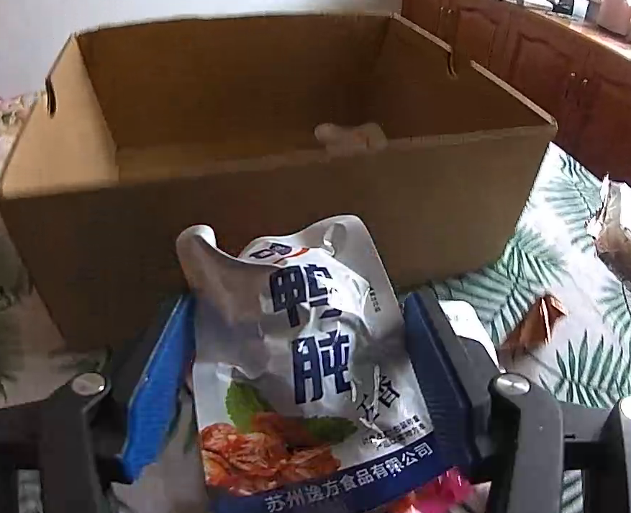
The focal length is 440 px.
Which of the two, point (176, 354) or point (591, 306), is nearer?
point (176, 354)

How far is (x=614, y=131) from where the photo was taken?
112.3cm

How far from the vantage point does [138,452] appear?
73mm

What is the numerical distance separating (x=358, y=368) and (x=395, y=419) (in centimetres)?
1.7

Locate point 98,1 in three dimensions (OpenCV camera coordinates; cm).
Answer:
(-91.5, -103.2, 146.0)

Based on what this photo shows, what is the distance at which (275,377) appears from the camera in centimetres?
10.7

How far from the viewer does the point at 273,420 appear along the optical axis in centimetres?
10.4

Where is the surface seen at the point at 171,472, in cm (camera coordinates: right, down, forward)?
(-7.0, 11.2, 19.7)

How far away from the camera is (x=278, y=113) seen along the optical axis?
1.360ft

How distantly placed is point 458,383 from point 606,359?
0.251 metres

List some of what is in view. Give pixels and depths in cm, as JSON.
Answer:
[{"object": "open cardboard box", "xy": [279, 194], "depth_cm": 19.4}, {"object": "brown wrapper", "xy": [539, 325], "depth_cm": 25.8}]

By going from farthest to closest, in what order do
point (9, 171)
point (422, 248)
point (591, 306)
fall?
1. point (591, 306)
2. point (422, 248)
3. point (9, 171)

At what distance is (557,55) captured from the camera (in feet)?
4.052

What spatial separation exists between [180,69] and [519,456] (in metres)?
0.383

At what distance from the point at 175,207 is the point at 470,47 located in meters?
1.825

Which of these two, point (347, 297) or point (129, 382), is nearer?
point (129, 382)

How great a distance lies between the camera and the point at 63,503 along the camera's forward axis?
0.051 metres

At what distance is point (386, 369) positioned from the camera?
113mm
